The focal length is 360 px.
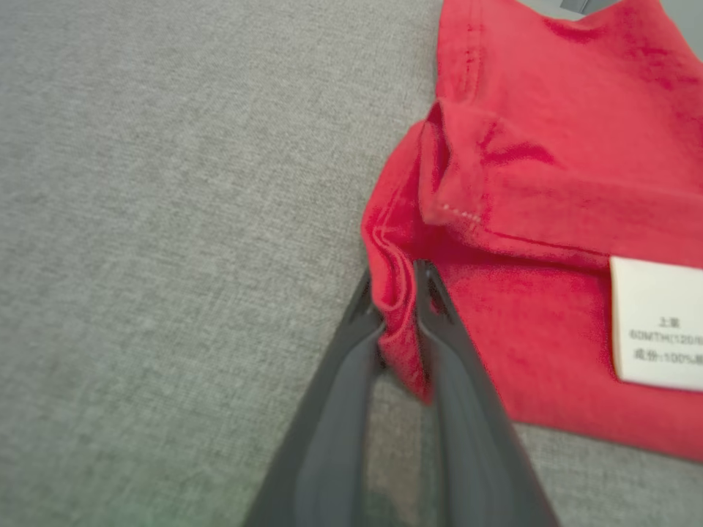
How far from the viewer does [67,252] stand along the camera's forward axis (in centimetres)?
9.6

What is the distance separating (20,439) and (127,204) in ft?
0.195

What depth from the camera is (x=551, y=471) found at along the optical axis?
7.5 centimetres

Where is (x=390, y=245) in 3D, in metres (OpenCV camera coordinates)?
(0.011, -0.005, 0.097)

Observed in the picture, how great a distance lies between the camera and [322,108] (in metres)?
0.130

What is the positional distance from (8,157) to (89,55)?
0.057 m

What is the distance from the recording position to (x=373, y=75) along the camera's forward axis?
0.470ft

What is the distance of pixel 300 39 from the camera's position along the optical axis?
0.512 ft

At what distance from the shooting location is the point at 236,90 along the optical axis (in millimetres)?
133

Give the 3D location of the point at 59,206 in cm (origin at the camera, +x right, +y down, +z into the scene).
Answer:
(-8.0, -1.6, 10.3)

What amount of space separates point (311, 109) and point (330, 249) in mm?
61

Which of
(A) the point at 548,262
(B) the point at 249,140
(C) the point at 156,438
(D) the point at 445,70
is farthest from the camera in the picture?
(D) the point at 445,70

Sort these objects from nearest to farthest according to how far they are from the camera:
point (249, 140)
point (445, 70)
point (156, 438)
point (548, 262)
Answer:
point (156, 438), point (548, 262), point (249, 140), point (445, 70)

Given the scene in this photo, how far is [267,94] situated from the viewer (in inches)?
5.22

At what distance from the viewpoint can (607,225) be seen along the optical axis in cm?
9.3

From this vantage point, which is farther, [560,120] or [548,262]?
[560,120]

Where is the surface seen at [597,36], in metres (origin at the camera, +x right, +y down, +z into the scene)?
(0.132, -0.123, 0.172)

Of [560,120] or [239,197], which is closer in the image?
[239,197]

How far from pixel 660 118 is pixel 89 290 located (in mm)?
218

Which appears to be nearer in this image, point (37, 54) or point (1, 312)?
point (1, 312)

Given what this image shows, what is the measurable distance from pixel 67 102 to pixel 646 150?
0.710 ft

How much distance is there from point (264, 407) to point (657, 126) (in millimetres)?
186

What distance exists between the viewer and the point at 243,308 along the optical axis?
90 mm
